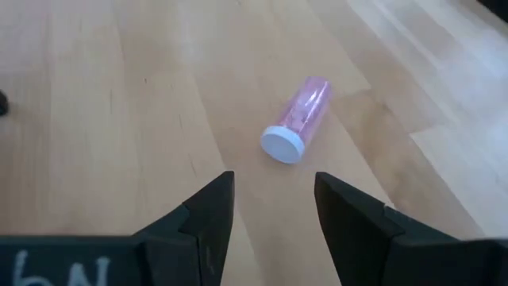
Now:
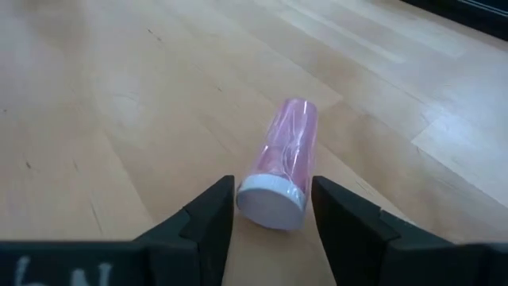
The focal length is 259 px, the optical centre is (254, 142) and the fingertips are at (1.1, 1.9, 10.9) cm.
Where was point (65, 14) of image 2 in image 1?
out of view
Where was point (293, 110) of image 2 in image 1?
[314, 85]
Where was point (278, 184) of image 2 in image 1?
[290, 135]
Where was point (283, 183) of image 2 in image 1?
[293, 135]
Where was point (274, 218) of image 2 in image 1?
[282, 155]
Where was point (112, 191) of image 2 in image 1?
[191, 109]
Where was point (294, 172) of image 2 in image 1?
[302, 129]
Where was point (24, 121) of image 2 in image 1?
[141, 49]
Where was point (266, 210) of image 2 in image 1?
[278, 149]
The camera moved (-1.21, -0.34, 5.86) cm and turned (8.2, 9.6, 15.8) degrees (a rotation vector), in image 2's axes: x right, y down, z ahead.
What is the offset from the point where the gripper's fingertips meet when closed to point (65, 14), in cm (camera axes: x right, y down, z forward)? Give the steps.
Same point in image 1: out of view, so can't triangulate
Estimated depth ≈ 22.8 cm
Right of the camera ≈ -16.9 cm
Down from the camera ≈ -11.4 cm
From the fingertips = (right, down, depth) − fingertips = (-16.9, -11.4, 22.8) − (1.1, 1.9, 10.9) = (-18.0, -13.3, 11.9) cm
If I closed now, would that point be between the fingertips? no
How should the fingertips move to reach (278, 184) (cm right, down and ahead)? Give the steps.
Same point in image 1: (290, 135)
Lens distortion: small
Without the rotation = (290, 135) rotated by (-8.2, -9.6, -15.8) degrees = (249, 168)
Disparity in x = 249 − 278 = -29 px
Pixels from centre = 249 − 254 = -5 px
Depth = (focal length × move right − pixels from centre × move ahead) ÷ disparity = (259 × (-1.21) − (-5) × 5.86) ÷ (-29) = (-313.39 − (-29.3)) ÷ (-29) = -284.09 ÷ (-29) = 9.8 cm
Right of the camera = (x − centre x) × depth ÷ focal length = (278 − 254) × 9.8 ÷ 259 = 0.9 cm
Down from the camera = (y − centre y) × depth ÷ focal length = (184 − 142) × 9.8 ÷ 259 = 1.6 cm
From the fingertips = (right, down, depth) − fingertips = (0.9, 1.6, 9.8) − (1.1, 1.9, 10.9) = (-0.2, -0.3, -1.1) cm
If I closed now, would that point be between the fingertips? yes
